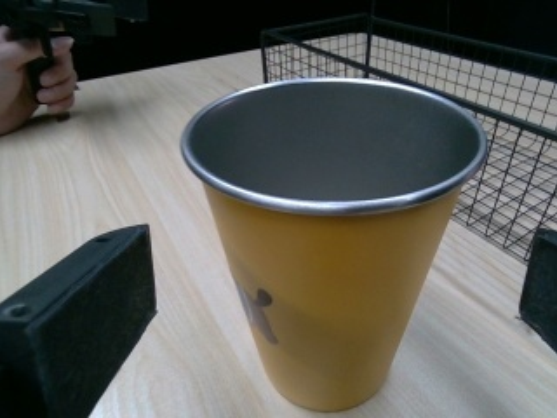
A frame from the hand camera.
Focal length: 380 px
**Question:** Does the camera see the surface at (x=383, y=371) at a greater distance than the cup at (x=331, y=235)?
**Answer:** Yes

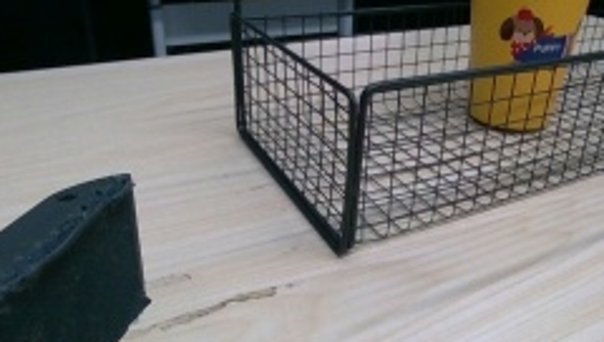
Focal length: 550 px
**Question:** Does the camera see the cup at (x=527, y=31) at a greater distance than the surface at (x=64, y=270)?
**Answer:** Yes

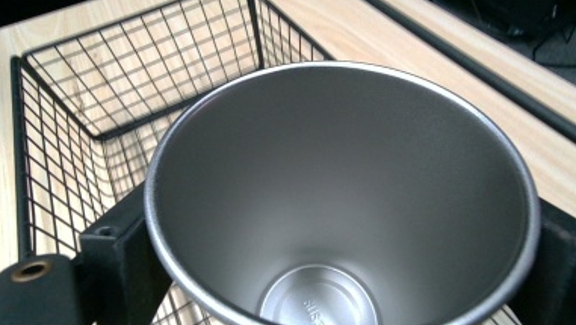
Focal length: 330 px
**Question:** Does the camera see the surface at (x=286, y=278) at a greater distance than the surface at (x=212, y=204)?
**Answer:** Yes

